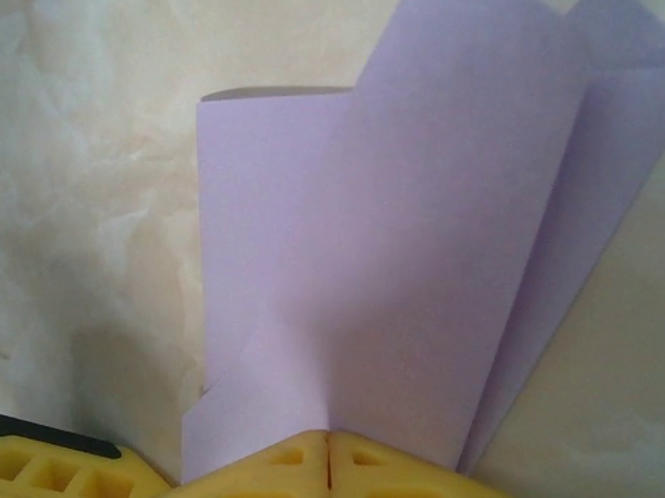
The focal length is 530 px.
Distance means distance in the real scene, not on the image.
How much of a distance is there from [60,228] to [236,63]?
75 mm

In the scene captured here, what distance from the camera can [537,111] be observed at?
66mm

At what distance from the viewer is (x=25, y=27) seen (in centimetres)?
13.3

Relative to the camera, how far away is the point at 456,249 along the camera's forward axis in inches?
2.93

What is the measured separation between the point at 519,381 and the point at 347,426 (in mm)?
32

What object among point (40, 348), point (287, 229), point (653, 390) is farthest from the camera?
point (40, 348)

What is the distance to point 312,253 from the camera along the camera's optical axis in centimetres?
8.9

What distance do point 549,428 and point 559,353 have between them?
0.011 metres

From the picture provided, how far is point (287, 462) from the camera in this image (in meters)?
0.080

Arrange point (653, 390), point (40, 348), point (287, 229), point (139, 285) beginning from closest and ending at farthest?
point (653, 390) < point (287, 229) < point (139, 285) < point (40, 348)

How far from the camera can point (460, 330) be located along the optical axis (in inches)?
2.97

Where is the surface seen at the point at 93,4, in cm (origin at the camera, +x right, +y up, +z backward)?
(-5.3, 5.4, -11.6)

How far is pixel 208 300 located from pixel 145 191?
0.094 feet

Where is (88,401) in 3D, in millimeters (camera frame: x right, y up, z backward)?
(-67, -42, -141)

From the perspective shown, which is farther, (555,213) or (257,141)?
(257,141)

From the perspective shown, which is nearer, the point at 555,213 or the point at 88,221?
the point at 555,213

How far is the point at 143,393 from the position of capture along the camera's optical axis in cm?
12.6

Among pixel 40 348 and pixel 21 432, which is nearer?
pixel 21 432

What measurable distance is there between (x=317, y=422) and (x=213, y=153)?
0.176 ft

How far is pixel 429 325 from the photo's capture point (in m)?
0.078

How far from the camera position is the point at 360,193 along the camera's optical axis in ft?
0.269

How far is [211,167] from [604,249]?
6.9 cm

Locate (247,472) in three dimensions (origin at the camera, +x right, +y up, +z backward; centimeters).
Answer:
(-1.2, -3.2, -7.4)
